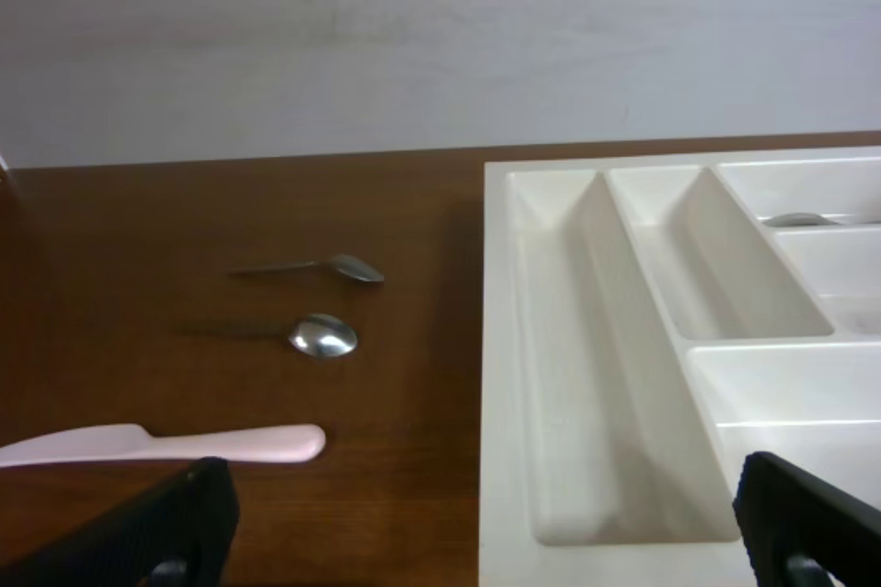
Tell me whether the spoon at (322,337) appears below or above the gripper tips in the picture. Above.
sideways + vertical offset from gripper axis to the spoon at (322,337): Left: 10.3 cm, down: 9.5 cm.
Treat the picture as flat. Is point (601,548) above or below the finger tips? Below.
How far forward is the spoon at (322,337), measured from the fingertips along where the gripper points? 21.1 cm.
